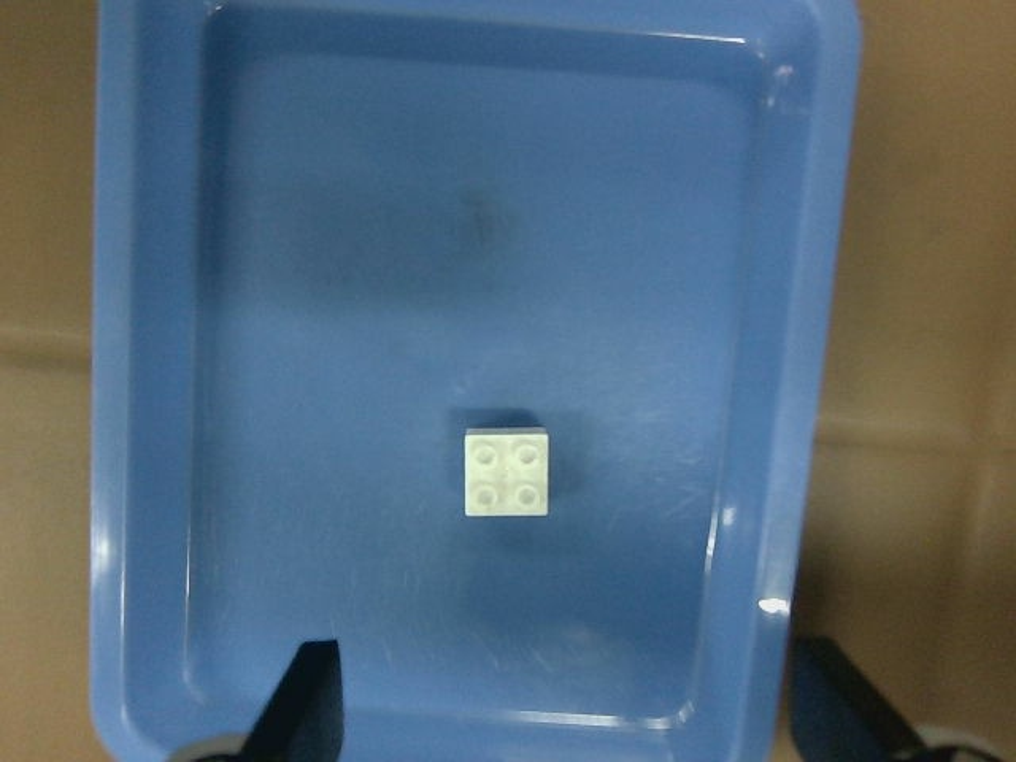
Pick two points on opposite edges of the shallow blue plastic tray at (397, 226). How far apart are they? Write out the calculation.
Physical span ≈ 26.4 cm
Edge pixels: (94, 380), (818, 380)
Apparent span = 818 - 94 = 724 px
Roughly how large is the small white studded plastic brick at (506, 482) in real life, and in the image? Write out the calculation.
Physical span ≈ 3.4 cm
Edge pixels: (506, 429), (506, 515)
Apparent span = 515 - 429 = 86 px
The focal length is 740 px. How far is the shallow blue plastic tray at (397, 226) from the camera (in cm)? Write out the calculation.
Distance from the camera = focal length * physical span / apparent span = 740 * 26.4 / 724 = 27.0 cm
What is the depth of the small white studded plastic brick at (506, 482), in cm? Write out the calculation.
Distance from the camera = focal length * physical span / apparent span = 740 * 3.4 / 86 = 29.3 cm
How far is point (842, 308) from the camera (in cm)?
29.8
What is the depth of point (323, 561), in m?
0.306
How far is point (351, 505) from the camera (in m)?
0.304
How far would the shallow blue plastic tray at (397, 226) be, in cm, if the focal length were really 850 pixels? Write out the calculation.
Distance from the camera = focal length * physical span / apparent span = 850 * 26.4 / 724 = 31.0 cm
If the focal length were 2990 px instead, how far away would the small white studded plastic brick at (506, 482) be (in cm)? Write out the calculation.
Distance from the camera = focal length * physical span / apparent span = 2990 * 3.4 / 86 = 118.2 cm
